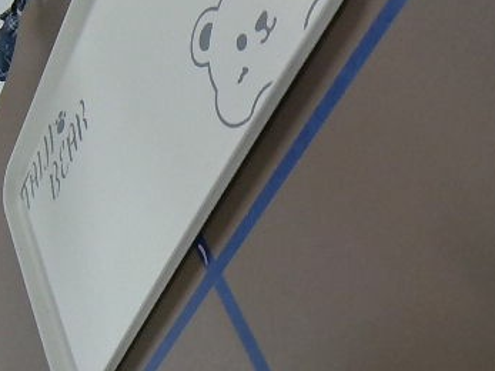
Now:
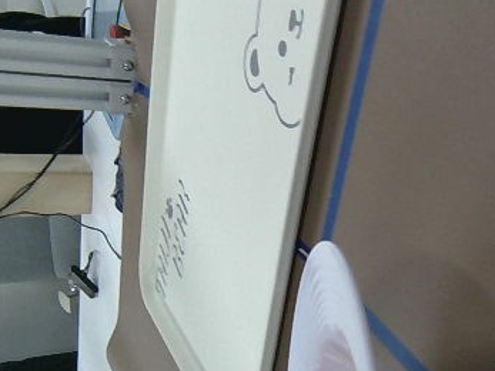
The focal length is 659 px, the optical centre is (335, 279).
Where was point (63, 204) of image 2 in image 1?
out of view
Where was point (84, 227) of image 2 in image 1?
out of view
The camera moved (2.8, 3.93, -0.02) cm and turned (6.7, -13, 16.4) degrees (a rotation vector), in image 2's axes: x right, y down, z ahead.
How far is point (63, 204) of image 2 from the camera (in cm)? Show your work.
Match in image 1: out of view, so can't triangulate
Depth ≈ 130.8 cm
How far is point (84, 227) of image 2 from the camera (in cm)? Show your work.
Match in image 1: out of view, so can't triangulate
Depth ≈ 141.8 cm
